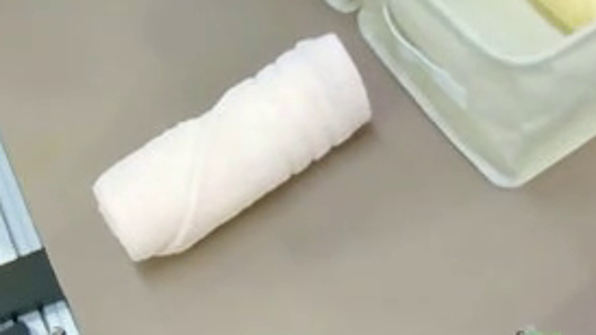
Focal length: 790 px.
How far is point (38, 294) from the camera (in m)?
0.76
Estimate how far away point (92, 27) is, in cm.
76.0
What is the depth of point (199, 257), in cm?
60.5
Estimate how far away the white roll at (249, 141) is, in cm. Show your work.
True span ≈ 21.2 cm
Endpoints: (114, 230), (356, 71)
Apparent span = √((356 - 114)² + (230 - 71)²) = 290 px
Depth = focal length · true span / apparent span = 790 · 21.2 / 290 = 57.8 cm
